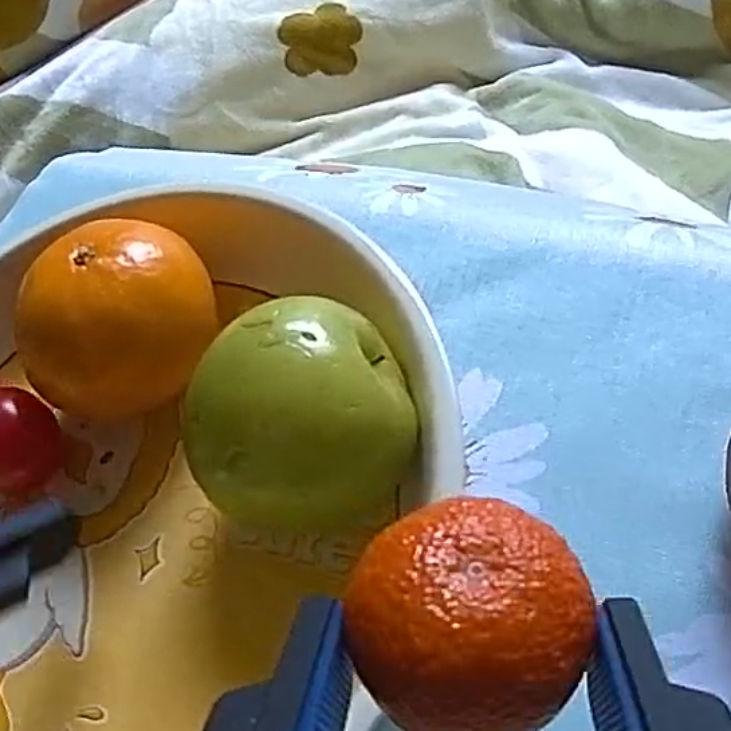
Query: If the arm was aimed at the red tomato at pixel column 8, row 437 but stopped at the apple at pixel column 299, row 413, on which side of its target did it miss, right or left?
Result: right
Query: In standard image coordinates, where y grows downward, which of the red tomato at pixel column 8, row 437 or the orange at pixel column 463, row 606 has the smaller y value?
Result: the red tomato
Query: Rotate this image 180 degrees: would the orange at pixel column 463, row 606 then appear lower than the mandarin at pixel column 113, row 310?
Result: no
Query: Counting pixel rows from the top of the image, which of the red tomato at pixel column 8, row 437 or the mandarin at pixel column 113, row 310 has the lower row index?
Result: the mandarin
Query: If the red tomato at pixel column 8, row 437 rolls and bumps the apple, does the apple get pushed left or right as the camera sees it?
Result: right
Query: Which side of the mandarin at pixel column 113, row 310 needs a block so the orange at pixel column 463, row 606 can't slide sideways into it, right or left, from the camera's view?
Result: right
